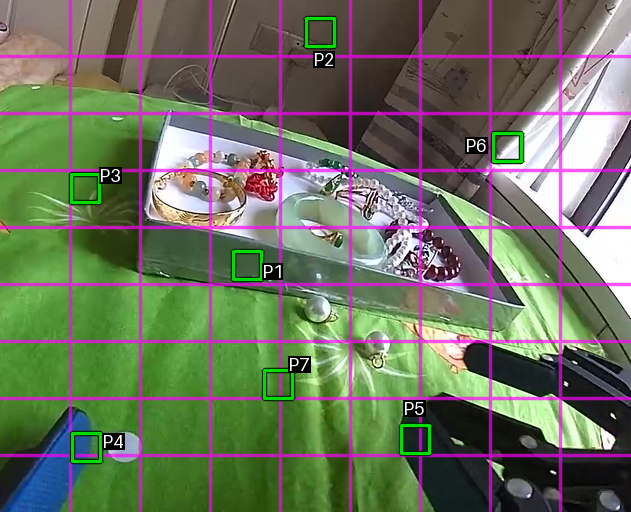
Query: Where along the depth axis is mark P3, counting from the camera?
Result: 20.4 centimeters
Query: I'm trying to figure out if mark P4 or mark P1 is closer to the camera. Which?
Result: mark P4
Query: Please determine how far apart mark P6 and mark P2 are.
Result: 63.6 centimeters
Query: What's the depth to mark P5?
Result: 9.8 centimeters
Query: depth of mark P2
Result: 96.1 centimeters
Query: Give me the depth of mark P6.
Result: 64.1 centimeters
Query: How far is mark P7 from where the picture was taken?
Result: 15.8 centimeters
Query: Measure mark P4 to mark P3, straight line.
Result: 17.3 centimeters
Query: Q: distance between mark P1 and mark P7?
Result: 6.0 centimeters
